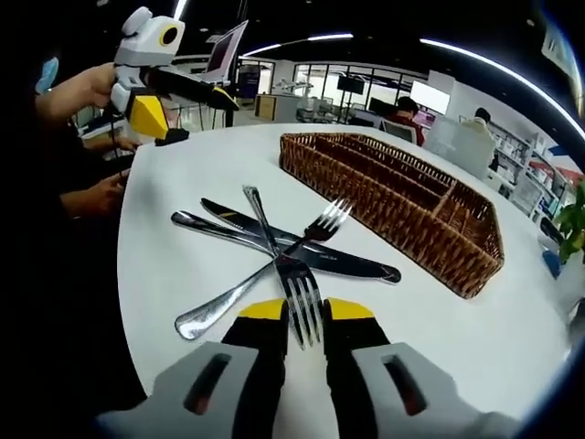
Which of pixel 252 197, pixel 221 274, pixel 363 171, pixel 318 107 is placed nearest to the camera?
pixel 221 274

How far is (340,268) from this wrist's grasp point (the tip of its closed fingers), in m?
0.03

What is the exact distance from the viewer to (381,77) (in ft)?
13.54

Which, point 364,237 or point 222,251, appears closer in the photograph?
point 222,251

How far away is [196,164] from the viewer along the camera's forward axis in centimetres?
28.7

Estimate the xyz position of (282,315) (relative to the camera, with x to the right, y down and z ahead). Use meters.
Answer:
(-0.010, 0.053, 0.088)

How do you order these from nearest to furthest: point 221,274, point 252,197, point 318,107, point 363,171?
point 221,274
point 252,197
point 363,171
point 318,107

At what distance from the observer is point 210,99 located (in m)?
0.20

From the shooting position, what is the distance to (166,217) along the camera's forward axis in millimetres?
169

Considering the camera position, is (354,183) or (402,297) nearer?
(402,297)

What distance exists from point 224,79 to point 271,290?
25.01 inches

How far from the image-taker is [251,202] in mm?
215

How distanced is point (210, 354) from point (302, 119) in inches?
213.31

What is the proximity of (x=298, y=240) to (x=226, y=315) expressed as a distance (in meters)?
0.09

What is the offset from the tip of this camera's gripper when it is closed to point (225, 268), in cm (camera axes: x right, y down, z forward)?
(-6.9, -1.3, 0.5)

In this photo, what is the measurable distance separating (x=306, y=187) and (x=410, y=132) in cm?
163.9

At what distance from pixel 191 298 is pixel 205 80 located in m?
0.85

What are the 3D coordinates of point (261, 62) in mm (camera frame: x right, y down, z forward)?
(-1329, -4885, 4800)

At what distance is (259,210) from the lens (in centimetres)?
20.4

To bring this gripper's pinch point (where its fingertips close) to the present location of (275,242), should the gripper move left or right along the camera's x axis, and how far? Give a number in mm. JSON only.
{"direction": "left", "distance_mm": 35}

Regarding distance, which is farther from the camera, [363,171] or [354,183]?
[363,171]

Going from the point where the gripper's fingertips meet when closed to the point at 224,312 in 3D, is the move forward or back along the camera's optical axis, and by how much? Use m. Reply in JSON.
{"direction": "back", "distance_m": 0.027}

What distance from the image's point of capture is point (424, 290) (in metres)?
0.14

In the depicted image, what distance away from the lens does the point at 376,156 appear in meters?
0.35

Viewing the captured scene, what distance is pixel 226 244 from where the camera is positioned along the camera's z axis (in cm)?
15.5

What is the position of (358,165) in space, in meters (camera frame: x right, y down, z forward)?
(0.089, -0.075, 0.291)

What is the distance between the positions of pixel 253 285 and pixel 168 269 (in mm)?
71
